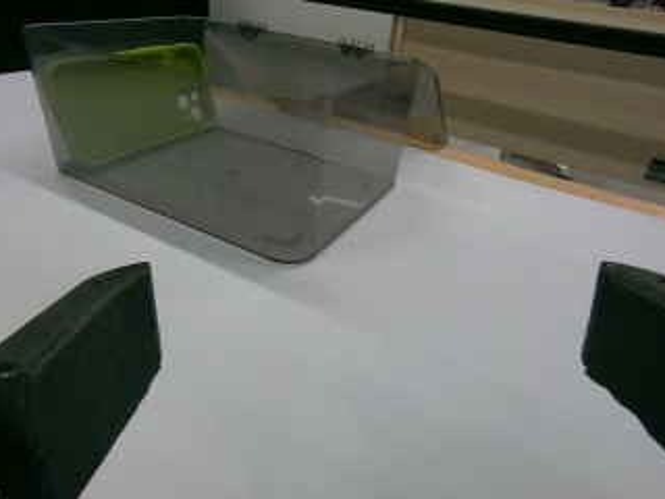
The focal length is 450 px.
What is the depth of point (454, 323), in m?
0.240
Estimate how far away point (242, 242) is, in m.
0.274
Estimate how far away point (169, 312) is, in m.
0.225
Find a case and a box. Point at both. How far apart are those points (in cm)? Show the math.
Case: pixel (125, 102), depth ≈ 26.8 cm
Box: pixel (223, 156), depth ≈ 25.0 cm
Gap across the image ≈ 7.3 cm
Depth gap = 26.8 − 25.0 = 1.8 cm
Straight-line distance = √(gap across the image² + depth gap²) = √(7.3² + 1.8²) = 7.5 cm
